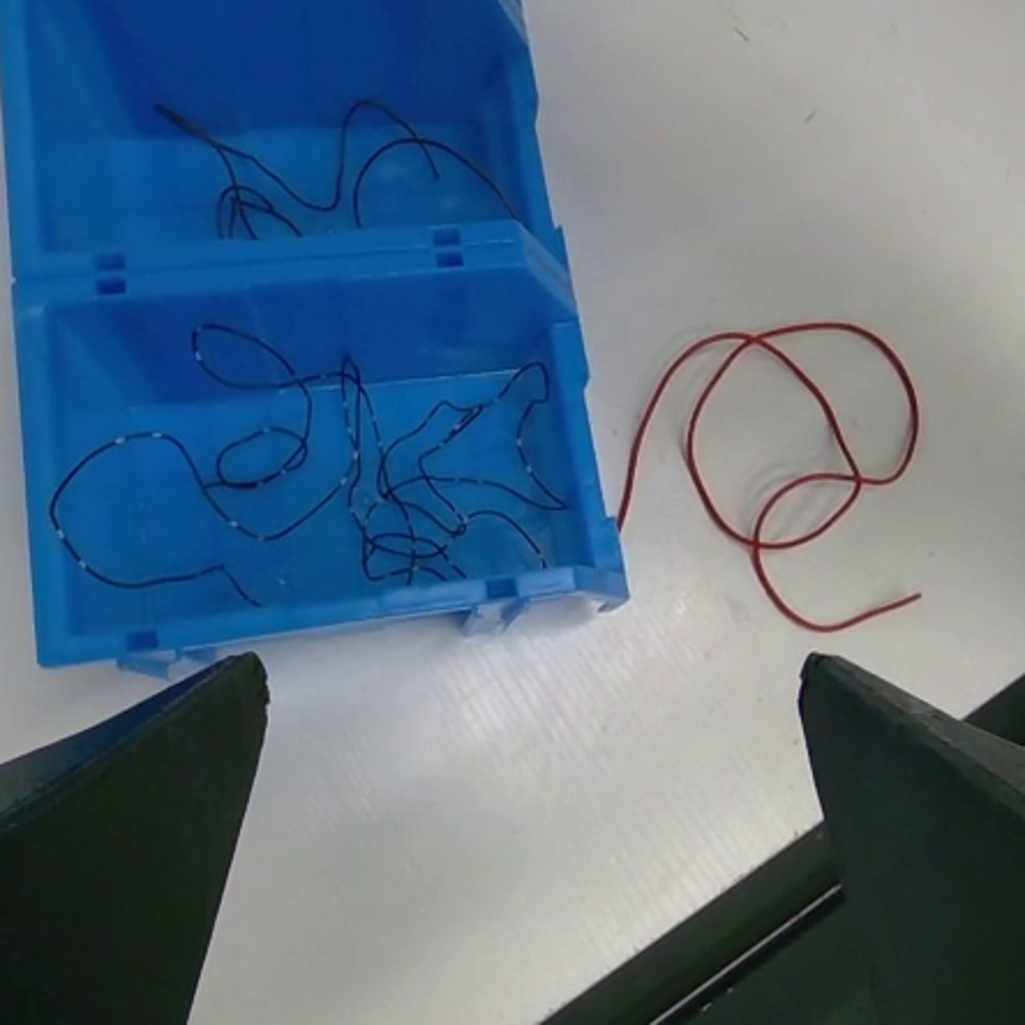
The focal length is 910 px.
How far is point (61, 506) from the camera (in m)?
0.337
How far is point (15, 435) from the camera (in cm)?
44.3
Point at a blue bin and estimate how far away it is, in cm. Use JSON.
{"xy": [308, 414], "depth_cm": 46.1}
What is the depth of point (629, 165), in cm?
52.4
